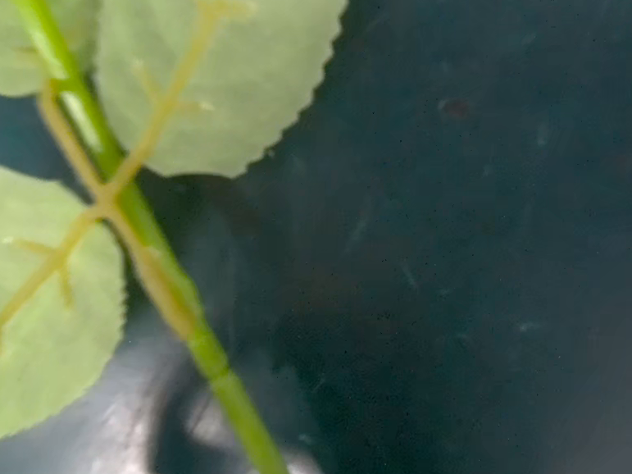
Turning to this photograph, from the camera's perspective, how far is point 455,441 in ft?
0.34

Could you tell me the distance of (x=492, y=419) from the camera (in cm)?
10.3

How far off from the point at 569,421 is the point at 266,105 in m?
0.07

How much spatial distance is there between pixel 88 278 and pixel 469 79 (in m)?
0.08

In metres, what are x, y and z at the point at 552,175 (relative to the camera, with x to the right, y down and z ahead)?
(0.038, -0.009, 0.098)

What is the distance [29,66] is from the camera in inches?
3.70

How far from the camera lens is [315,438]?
0.351ft

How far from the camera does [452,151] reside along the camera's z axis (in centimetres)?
9.9

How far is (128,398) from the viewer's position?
4.33 inches

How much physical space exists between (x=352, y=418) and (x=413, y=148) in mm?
48

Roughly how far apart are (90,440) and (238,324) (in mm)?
42

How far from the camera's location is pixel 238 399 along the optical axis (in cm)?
10.3

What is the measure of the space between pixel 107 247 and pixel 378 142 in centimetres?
5.3

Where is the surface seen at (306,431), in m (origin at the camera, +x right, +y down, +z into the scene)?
(-0.002, 0.035, 0.107)

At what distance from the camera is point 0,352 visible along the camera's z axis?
0.10m

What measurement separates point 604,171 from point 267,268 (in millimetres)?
58

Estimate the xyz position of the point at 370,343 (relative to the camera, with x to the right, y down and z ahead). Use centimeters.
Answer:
(0.9, 1.8, 10.4)

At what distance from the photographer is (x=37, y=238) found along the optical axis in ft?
0.33
